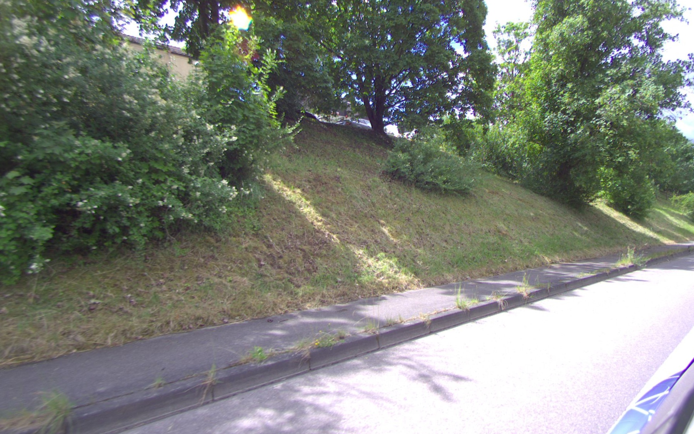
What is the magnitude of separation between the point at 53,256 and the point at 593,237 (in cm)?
1845

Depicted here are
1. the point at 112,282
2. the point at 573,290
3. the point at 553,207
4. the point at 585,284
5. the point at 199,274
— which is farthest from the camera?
the point at 553,207

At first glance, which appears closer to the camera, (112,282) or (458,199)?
(112,282)

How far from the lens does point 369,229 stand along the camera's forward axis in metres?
8.99

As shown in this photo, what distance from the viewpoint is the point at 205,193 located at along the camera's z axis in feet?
20.3

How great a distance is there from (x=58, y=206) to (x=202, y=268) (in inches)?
75.8

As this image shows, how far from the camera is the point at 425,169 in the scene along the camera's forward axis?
1257 cm

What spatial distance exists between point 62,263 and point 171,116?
261 cm

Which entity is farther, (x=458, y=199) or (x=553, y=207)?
(x=553, y=207)

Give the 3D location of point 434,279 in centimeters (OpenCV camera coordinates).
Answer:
(180, 124, 793)

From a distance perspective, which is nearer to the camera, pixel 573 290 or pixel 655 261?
pixel 573 290

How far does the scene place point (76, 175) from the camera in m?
4.49

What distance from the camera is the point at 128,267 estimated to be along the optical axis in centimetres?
504

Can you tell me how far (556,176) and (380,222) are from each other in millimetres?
17535

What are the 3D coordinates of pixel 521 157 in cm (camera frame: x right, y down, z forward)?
(1037, -342, 2302)

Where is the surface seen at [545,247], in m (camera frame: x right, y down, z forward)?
(6.35, 0.96, 12.43)

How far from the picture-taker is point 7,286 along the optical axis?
407 centimetres

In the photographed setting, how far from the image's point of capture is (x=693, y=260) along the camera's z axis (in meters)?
14.5

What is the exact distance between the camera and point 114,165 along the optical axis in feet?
16.6

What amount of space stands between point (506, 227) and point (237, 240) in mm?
9970

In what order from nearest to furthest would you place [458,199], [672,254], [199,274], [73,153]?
[73,153], [199,274], [458,199], [672,254]

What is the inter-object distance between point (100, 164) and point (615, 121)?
2090 centimetres

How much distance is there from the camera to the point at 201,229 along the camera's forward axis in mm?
6235
